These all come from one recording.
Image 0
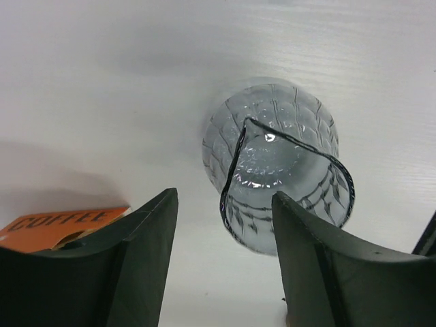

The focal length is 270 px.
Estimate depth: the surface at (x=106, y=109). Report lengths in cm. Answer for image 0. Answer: 22.3 cm
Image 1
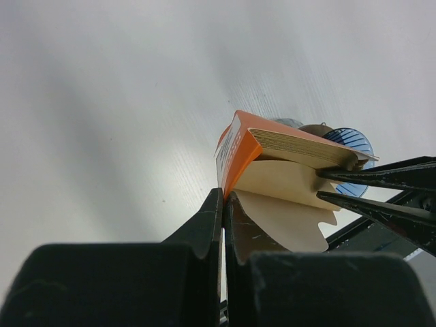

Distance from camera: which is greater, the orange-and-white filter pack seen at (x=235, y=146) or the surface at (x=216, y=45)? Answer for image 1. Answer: the surface at (x=216, y=45)
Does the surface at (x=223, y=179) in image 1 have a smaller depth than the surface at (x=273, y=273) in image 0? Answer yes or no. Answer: yes
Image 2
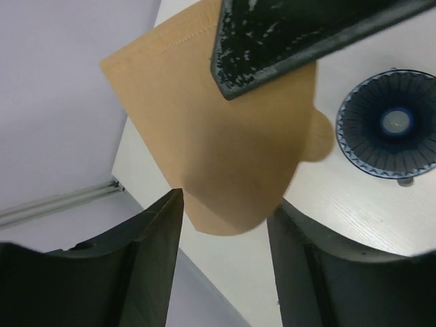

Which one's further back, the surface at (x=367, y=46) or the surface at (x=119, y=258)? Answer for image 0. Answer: the surface at (x=367, y=46)
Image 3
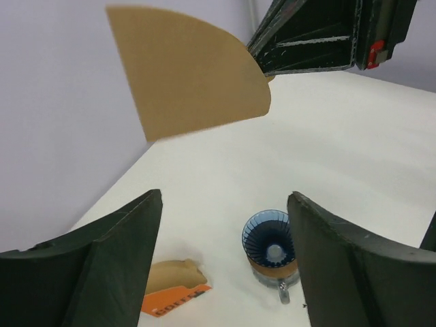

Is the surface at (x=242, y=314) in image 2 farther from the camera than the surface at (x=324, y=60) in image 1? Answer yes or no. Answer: yes
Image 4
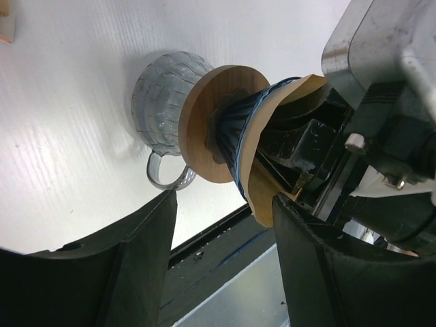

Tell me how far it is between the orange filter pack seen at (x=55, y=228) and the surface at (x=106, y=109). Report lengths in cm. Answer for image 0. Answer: 11.5 cm
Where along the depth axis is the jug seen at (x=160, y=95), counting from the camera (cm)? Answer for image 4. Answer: 23.5 cm
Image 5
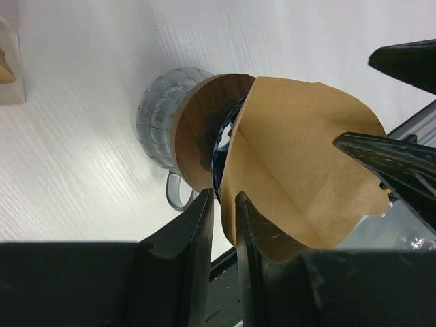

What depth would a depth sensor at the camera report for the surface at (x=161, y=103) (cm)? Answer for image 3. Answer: 19.3 cm
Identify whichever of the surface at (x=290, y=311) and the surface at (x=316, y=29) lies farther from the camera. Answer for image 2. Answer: the surface at (x=290, y=311)
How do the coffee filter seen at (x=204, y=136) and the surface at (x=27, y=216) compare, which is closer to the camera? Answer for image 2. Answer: the coffee filter seen at (x=204, y=136)
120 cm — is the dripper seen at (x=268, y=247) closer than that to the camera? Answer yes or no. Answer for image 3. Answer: yes
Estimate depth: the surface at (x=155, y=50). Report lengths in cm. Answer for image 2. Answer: 10.3 cm
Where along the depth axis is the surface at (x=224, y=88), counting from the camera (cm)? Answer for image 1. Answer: 41.5 cm
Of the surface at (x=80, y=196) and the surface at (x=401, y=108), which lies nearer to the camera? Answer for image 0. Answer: the surface at (x=401, y=108)
